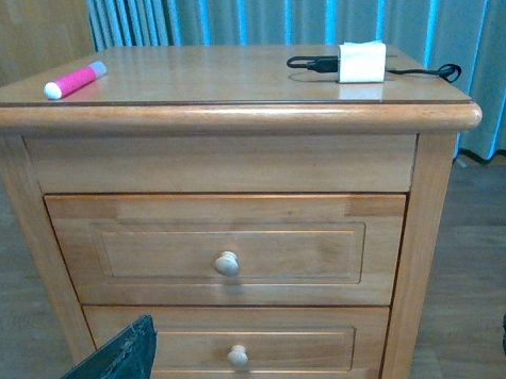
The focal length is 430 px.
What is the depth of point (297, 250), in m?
0.463
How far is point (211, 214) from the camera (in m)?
0.441
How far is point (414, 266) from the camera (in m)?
0.476
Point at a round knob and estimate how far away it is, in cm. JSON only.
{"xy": [226, 265], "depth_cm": 45.1}
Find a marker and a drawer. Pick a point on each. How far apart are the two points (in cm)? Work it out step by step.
Marker: pixel (60, 87), depth ~ 39.8 cm
Drawer: pixel (133, 249), depth ~ 46.7 cm
Offset in the image plane ~ 16.3 cm
Depth offset = 46.7 - 39.8 = 6.9 cm
Distance = sqrt(offset in the image plane**2 + depth offset**2) = sqrt(16.3**2 + 6.9**2) = 17.7 cm
